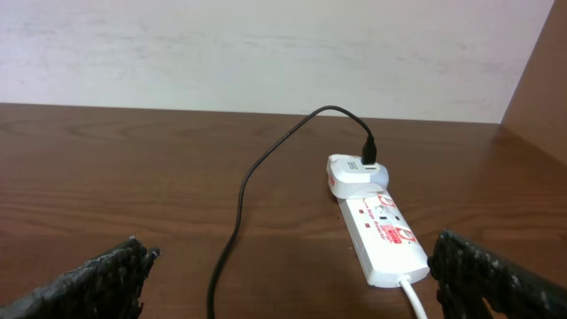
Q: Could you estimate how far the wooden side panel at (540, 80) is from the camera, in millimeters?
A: about 564 mm
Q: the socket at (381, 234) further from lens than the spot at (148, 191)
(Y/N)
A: N
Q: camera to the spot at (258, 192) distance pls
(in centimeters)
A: about 39.5 cm
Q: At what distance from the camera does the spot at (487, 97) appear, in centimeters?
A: about 63.5 cm
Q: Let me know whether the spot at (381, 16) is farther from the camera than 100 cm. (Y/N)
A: N
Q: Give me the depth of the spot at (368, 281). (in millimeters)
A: about 281 mm
